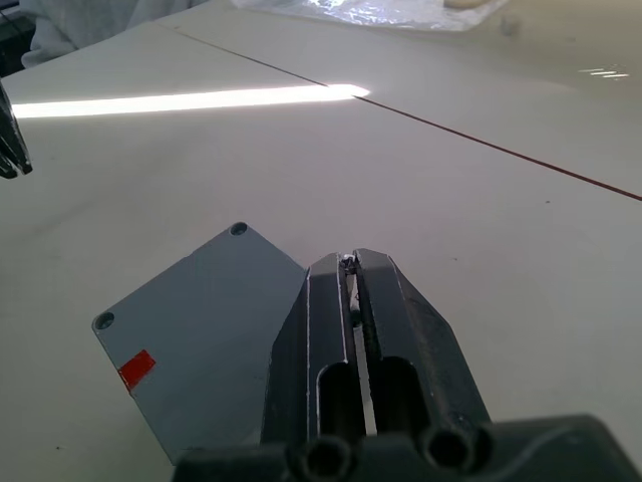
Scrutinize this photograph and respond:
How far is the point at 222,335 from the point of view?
0.398ft

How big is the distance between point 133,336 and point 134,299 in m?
0.01

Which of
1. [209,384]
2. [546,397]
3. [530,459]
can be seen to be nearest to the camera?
[530,459]

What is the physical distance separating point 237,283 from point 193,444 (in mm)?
52

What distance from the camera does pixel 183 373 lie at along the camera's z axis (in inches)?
4.49

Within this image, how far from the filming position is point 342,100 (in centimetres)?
33.2

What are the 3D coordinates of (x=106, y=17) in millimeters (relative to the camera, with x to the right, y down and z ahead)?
(-378, -388, 663)

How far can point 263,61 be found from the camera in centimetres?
41.6

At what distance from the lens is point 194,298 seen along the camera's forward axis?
0.13 meters

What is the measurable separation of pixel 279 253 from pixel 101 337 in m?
0.07

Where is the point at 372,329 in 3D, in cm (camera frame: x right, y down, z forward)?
(0.9, 1.6, 6.8)

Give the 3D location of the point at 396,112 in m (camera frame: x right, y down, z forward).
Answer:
(0.058, -0.100, 0.306)

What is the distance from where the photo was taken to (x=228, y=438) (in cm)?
9.8

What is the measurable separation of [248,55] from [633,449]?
17.83 inches

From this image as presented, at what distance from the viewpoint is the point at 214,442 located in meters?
0.10

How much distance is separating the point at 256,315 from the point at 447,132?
0.710 feet

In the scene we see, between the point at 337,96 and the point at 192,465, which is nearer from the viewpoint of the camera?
the point at 192,465

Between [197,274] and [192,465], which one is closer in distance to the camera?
[192,465]

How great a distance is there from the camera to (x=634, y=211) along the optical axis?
8.34 inches

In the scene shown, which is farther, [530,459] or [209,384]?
[209,384]

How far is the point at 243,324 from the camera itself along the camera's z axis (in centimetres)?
12.3

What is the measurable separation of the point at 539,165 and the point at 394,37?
0.786ft

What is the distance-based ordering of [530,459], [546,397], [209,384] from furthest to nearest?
[546,397] → [209,384] → [530,459]
